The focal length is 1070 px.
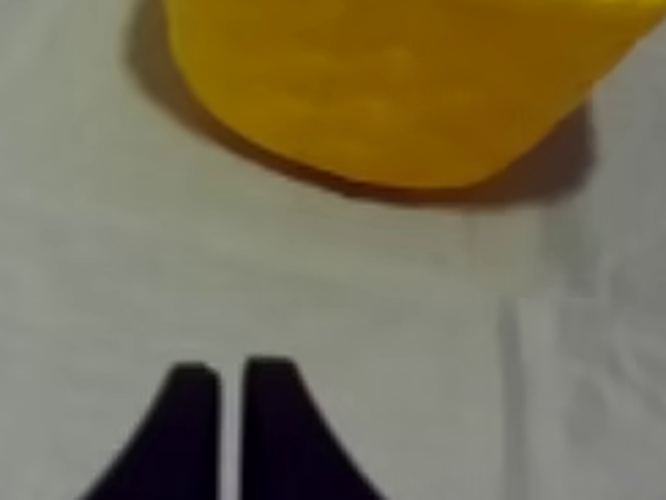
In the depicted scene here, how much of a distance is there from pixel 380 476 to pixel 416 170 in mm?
110

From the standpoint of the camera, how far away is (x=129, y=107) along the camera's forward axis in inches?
14.42

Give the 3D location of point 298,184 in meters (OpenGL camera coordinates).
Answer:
(-0.012, 0.023, -0.366)

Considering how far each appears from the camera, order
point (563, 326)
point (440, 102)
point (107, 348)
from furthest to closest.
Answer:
point (563, 326), point (440, 102), point (107, 348)

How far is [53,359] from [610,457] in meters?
0.175

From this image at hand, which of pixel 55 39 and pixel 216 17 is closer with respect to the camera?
pixel 216 17

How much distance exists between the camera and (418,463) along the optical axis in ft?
1.010

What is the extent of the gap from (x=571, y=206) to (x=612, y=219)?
0.058 feet

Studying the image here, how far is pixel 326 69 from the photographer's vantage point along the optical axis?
1.059 feet

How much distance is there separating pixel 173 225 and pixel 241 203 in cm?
2.6

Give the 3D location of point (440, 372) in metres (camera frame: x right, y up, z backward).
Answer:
(0.034, -0.039, -0.331)

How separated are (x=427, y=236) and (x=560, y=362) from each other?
64mm

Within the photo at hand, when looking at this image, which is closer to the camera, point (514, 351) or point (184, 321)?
point (184, 321)

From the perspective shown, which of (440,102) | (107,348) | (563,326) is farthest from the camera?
(563,326)

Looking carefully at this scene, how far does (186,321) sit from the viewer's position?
12.48 inches

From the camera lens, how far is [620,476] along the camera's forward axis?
1.065ft

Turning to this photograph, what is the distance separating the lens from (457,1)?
0.294 metres

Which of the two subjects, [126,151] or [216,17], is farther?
[126,151]

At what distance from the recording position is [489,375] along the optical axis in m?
0.335

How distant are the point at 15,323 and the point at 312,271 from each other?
0.318 ft

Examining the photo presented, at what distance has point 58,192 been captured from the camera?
334mm

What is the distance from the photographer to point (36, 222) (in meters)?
0.324

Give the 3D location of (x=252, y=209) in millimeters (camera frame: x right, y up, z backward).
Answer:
(-27, 14, -352)
